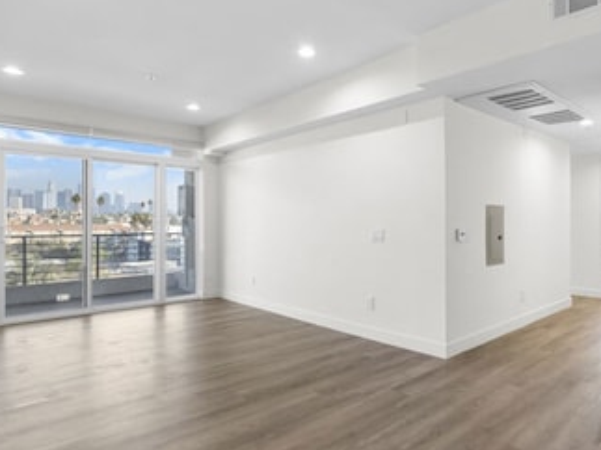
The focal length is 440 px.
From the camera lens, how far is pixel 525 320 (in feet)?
16.1

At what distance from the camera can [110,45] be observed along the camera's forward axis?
4.27 metres

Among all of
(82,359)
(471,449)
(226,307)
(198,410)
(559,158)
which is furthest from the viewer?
(226,307)

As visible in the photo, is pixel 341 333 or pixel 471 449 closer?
pixel 471 449

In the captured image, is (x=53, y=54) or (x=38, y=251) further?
(x=38, y=251)

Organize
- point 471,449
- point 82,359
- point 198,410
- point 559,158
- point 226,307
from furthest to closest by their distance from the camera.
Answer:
point 226,307
point 559,158
point 82,359
point 198,410
point 471,449

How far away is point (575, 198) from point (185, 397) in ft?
22.6

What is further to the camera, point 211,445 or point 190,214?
point 190,214

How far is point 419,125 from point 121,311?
4.91m

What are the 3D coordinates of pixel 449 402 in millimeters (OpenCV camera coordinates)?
(1077, 1256, 2955)

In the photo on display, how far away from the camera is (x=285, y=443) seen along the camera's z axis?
2.55 metres

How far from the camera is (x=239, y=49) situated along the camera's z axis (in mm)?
4167

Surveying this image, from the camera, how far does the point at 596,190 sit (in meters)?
6.67

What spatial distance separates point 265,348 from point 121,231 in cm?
366

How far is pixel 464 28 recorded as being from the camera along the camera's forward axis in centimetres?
325

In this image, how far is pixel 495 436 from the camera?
8.04 ft

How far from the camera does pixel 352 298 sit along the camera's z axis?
496cm

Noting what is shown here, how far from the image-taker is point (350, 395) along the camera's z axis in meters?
3.19

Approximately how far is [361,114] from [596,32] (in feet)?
8.33

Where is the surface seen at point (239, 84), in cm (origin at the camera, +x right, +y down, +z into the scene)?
(-64, -163, 522)

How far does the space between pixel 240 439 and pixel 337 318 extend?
2646 millimetres

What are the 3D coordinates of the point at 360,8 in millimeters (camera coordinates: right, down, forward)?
(478, -1615, 3209)

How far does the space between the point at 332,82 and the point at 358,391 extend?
3.20 m
